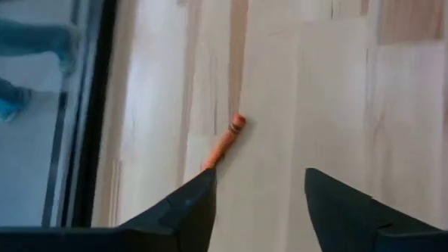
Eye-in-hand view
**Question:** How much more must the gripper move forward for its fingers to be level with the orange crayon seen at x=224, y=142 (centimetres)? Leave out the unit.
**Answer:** 8.0

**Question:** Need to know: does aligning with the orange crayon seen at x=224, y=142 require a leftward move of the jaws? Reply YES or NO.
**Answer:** YES

